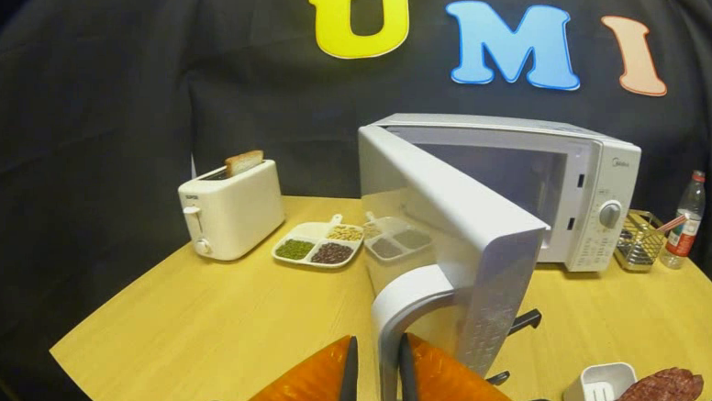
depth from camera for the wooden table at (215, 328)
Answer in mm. I'd say 357 millimeters.
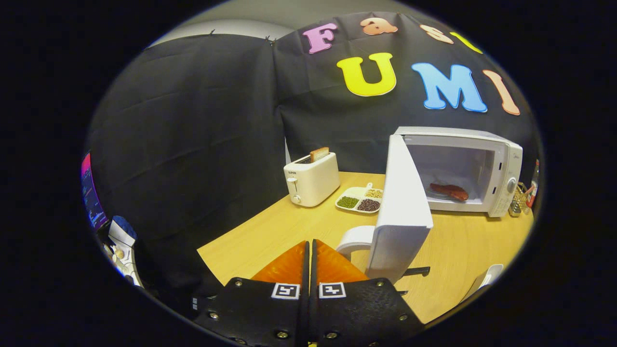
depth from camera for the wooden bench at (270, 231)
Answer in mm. I'd say 449 millimeters.
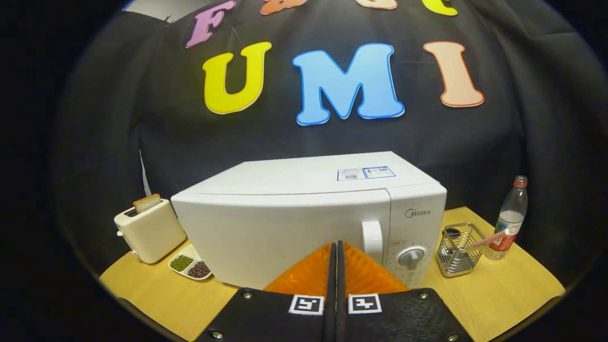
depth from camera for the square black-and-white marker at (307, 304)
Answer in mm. I'd say 66 millimeters.
